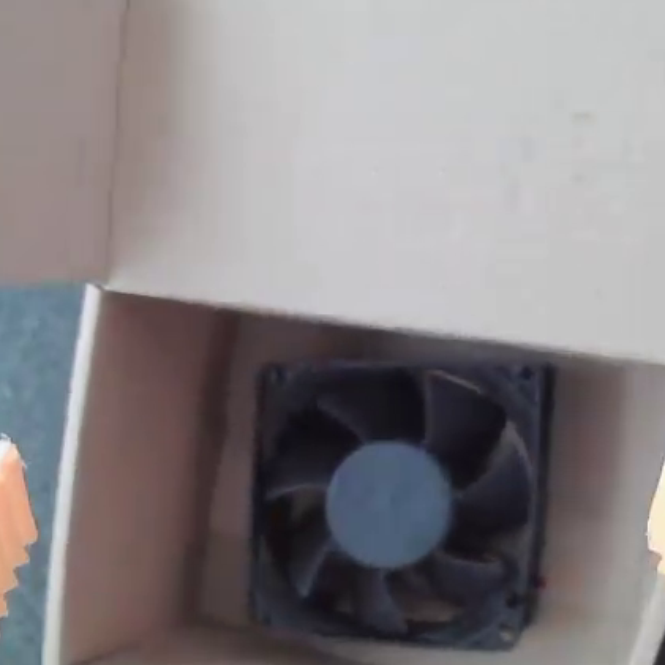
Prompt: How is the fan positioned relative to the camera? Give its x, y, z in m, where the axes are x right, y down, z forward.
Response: [0.020, 0.040, 0.250]

